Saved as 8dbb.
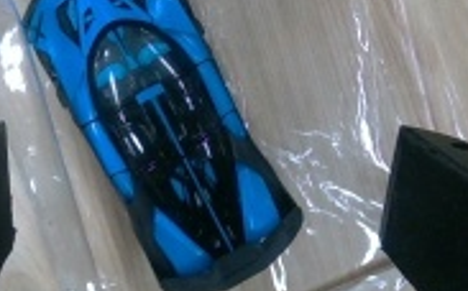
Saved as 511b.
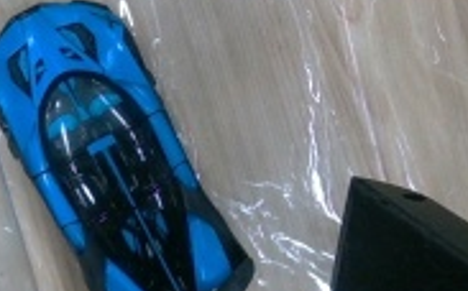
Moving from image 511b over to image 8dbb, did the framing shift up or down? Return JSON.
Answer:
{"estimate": "down"}
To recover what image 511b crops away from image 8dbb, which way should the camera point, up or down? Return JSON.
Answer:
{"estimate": "down"}
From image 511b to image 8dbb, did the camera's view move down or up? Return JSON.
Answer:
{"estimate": "down"}
